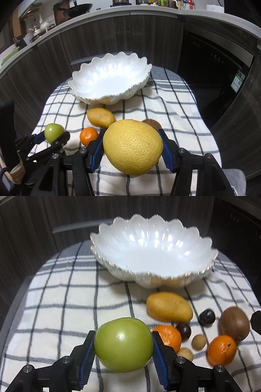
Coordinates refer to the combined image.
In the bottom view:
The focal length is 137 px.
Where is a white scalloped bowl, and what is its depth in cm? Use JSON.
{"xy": [154, 253], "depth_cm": 32.9}
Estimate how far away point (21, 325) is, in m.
0.207
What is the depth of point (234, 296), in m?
0.235
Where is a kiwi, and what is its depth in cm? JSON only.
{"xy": [235, 324], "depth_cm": 15.3}
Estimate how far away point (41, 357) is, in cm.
17.1
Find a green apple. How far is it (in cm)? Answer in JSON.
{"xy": [123, 345], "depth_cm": 8.6}
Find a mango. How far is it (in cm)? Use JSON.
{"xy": [169, 306], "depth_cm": 19.1}
